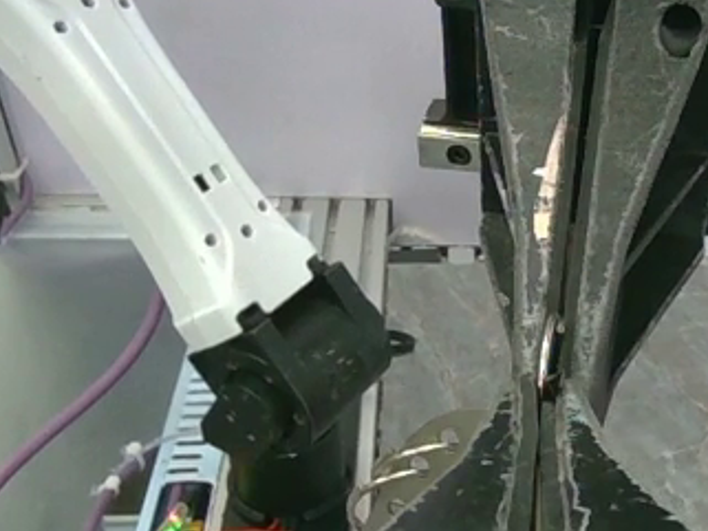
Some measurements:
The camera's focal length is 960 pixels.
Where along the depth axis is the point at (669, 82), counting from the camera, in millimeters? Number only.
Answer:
157
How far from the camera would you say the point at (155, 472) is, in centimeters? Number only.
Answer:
59.0
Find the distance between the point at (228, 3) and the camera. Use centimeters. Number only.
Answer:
72.7
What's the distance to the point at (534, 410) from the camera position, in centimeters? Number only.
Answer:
12.6
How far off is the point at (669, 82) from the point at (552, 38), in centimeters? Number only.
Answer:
2.2
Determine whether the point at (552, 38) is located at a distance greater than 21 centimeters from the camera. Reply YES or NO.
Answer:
NO
